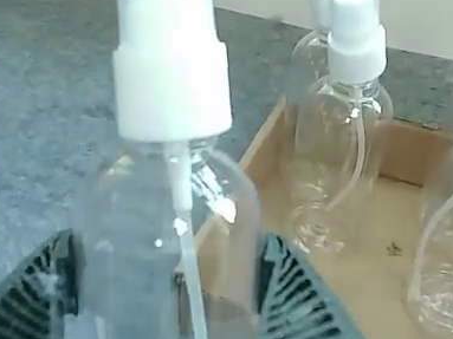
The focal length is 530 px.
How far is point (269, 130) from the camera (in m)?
0.298
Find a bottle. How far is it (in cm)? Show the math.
Location: (347, 108)
Edge pixels: (303, 103), (388, 124)
Apparent span = sqrt((388 - 303)^2 + (124 - 103)^2) = 88 px
Real span: about 3.8 cm
Depth = focal length * real span / apparent span = 530 * 3.8 / 88 = 22.9 cm
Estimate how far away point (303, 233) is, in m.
0.288
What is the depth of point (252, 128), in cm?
36.9
